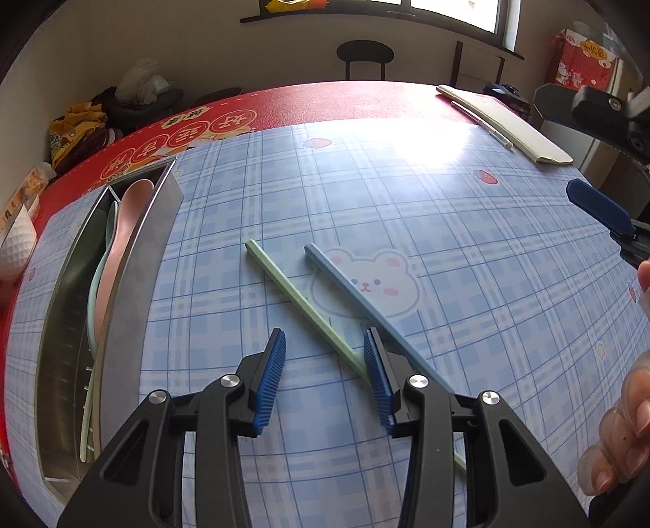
please estimate depth for the black stool located at [365, 57]

77.0 centimeters

depth of the red cloth located at [325, 102]

31.4 centimeters

Roughly how far is the green chopstick located at [303, 303] from the red cloth located at [325, 102] in the actual scene?

32.3 centimeters

How far is the spot at [382, 385] from where the picture was taken?

7.9 centimeters

Given the spot at [155, 143] and the pink spoon located at [126, 232], return the one farther from the camera.

The spot at [155, 143]

